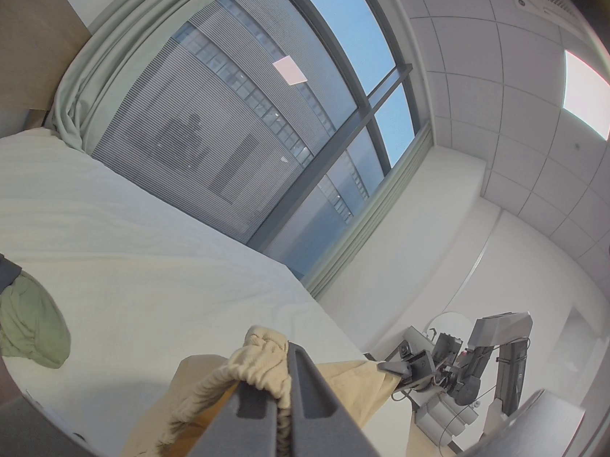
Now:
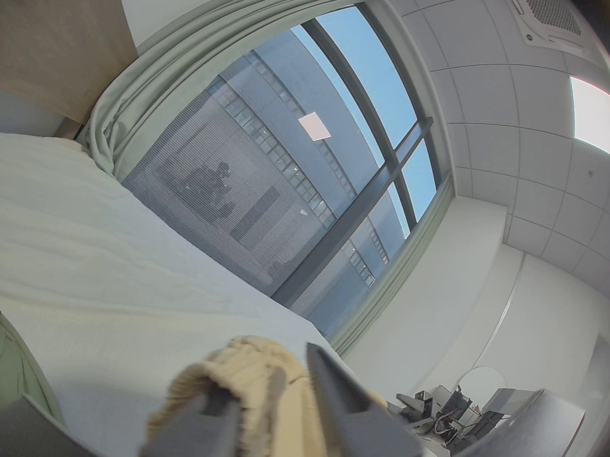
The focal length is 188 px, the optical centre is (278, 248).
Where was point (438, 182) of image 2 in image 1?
[417, 129]
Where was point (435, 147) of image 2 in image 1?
[414, 94]
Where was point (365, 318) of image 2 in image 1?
[338, 260]
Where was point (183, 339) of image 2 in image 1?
[151, 274]
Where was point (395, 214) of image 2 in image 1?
[368, 160]
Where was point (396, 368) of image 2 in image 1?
[368, 307]
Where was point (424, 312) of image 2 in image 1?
[395, 256]
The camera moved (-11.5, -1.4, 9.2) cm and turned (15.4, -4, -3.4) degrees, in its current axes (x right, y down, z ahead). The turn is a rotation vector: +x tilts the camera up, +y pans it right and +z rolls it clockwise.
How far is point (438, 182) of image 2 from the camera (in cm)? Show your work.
Same point in image 1: (417, 129)
Lens distortion: too large to triangulate
Depth by eye: about 190.8 cm
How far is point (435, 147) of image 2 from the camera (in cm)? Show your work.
Same point in image 1: (414, 94)
Lens distortion: too large to triangulate
Depth by eye: about 164.9 cm
